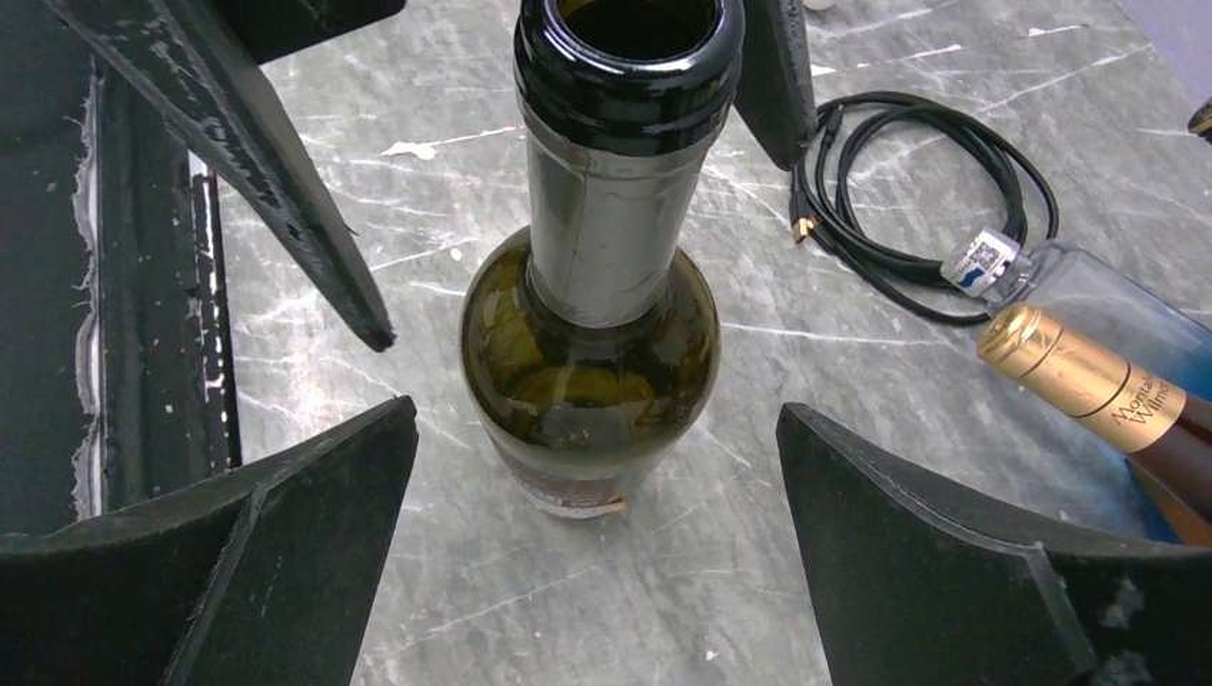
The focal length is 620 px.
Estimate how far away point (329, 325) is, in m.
0.359
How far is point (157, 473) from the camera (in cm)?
32.2
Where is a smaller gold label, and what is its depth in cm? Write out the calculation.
Pixel: (1134, 420)
Opposite edges: (1118, 393), (1161, 436)
Span in the image = sqrt((1161 - 1118)**2 + (436 - 393)**2) = 61 px
Actual span ~ 2.0 cm
Depth = focal length * actual span / span in the image = 620 * 2.0 / 61 = 20.3 cm
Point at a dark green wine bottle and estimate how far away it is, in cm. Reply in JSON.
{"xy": [590, 322], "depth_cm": 13.1}
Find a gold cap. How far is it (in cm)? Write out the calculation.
Pixel: (1036, 353)
Opposite edges: (1034, 392), (1071, 331)
Span in the image = sqrt((1071 - 1034)**2 + (392 - 331)**2) = 71 px
Actual span ~ 2.6 cm
Depth = focal length * actual span / span in the image = 620 * 2.6 / 71 = 22.7 cm
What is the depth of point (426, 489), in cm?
33.1
